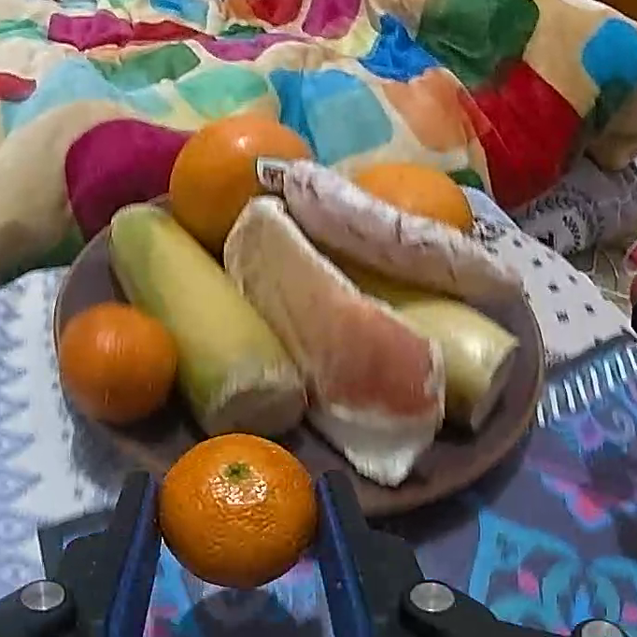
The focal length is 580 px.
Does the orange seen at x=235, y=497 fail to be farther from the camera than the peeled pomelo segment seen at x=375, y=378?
Yes.
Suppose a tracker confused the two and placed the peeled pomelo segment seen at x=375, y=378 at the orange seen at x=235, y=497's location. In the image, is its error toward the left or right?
Left.
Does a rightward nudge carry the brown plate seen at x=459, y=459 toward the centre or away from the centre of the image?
Away from the centre.
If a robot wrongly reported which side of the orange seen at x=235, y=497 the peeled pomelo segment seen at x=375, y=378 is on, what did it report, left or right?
Left.
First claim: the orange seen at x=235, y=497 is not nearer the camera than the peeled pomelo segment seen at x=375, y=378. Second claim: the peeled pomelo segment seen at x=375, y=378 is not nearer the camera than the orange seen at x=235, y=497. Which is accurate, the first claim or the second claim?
The second claim.
